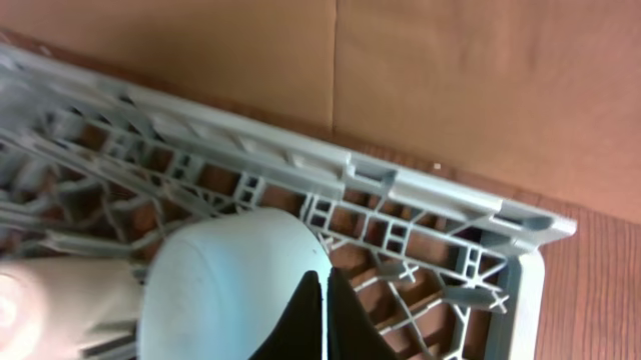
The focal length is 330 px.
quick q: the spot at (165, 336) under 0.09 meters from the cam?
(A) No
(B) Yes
(A)
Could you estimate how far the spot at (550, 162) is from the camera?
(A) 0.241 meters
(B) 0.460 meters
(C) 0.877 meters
(A)
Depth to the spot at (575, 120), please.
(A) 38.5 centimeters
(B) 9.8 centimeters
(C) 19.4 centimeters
(C)
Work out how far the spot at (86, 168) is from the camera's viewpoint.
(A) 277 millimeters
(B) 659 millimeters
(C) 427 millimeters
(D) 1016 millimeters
(A)
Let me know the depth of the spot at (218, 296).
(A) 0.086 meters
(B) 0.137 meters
(B)
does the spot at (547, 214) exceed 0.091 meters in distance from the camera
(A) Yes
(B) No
(A)
